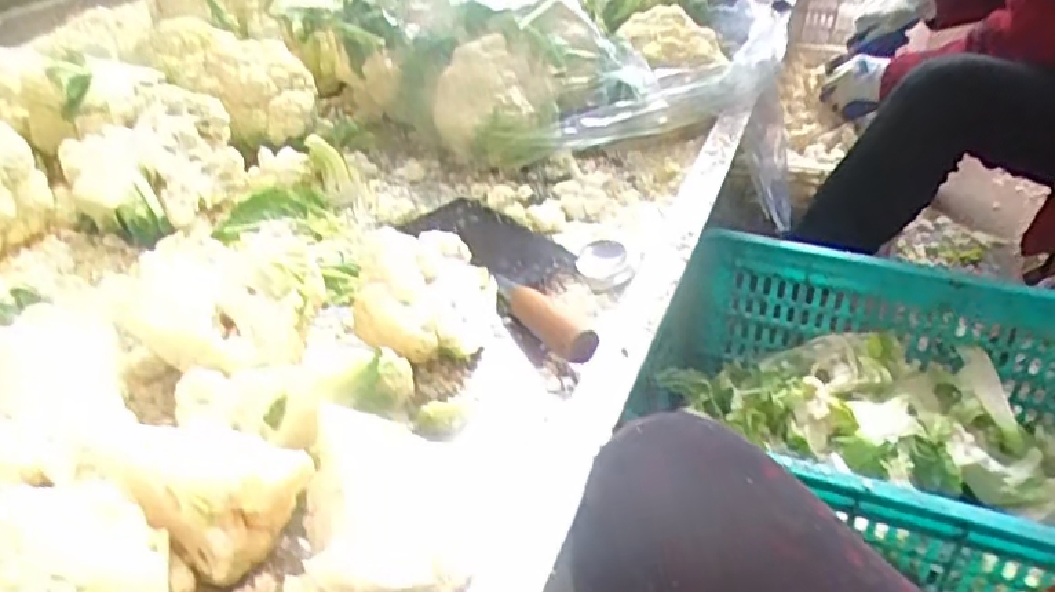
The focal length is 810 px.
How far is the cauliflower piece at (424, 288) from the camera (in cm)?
62.7
